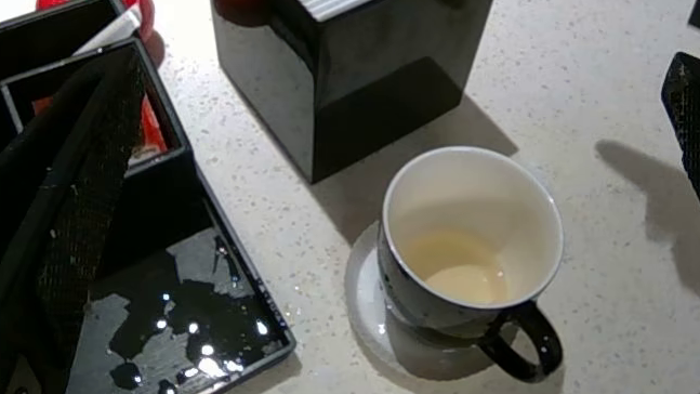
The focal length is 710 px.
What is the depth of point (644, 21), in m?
0.588
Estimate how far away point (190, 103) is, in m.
0.507
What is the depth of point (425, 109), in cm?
49.0
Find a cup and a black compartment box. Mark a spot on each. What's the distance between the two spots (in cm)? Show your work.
Cup: pixel (470, 252), depth ≈ 40.9 cm
Black compartment box: pixel (186, 330), depth ≈ 40.3 cm
Difference across the image ≈ 16.8 cm
Depth difference = 40.9 − 40.3 = 0.6 cm
Straight-line distance = √(difference across the image² + depth difference²) = √(16.8² + 0.6²) = 16.8 cm
